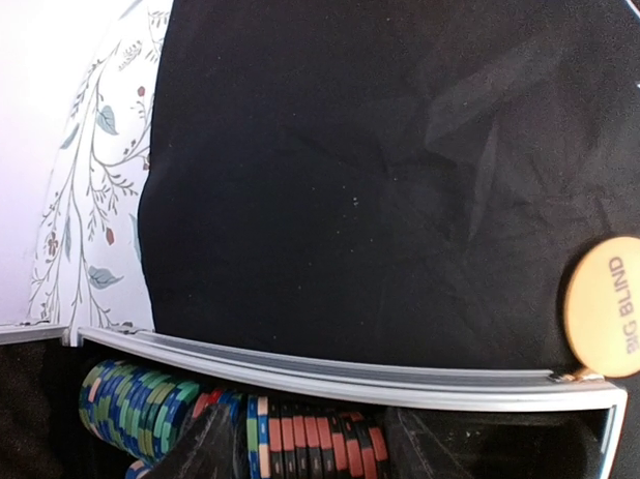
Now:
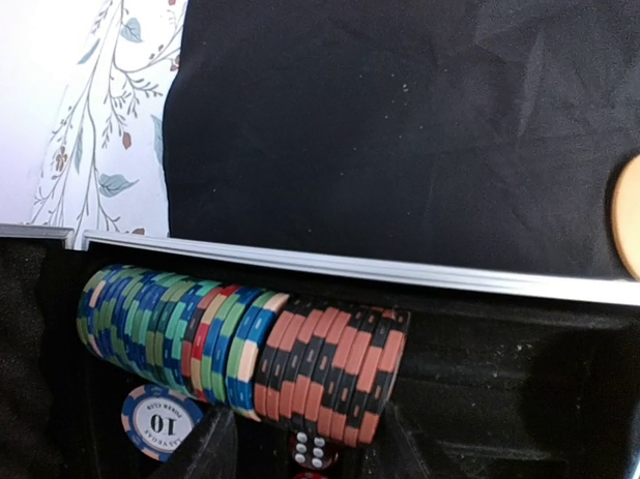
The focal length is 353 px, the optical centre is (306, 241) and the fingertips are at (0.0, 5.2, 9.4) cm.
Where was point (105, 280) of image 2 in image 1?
[100, 378]
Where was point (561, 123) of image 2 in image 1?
[513, 222]
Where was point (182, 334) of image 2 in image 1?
[168, 435]
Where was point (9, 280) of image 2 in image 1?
[16, 373]
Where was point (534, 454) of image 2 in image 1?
out of view
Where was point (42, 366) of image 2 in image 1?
[52, 443]
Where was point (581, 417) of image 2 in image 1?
out of view
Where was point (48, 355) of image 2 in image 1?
[56, 433]
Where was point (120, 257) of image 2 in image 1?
[112, 353]
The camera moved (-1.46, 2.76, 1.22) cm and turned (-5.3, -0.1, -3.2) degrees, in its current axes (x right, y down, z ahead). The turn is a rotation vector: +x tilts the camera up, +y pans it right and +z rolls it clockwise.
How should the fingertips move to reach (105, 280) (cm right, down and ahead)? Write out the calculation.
In image 1: (100, 378)
Lens distortion: too large to triangulate
Depth by eye ≈ 11.1 cm
Right of the camera ≈ -7.2 cm
Down from the camera ≈ 1.4 cm
Offset = (right, down, depth) − fingertips = (-7.2, 1.4, 11.1) − (0.0, 5.2, 9.4) = (-7.2, -3.8, 1.7) cm
Would the fingertips close on that exact spot? no
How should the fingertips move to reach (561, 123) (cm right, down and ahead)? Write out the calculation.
In image 1: (513, 222)
Lens distortion: too large to triangulate
Depth by eye ≈ 9.2 cm
Right of the camera ≈ 8.5 cm
Down from the camera ≈ -3.9 cm
Offset = (right, down, depth) − fingertips = (8.5, -3.9, 9.2) − (0.0, 5.2, 9.4) = (8.5, -9.1, -0.2) cm
Would the fingertips close on that exact spot? no
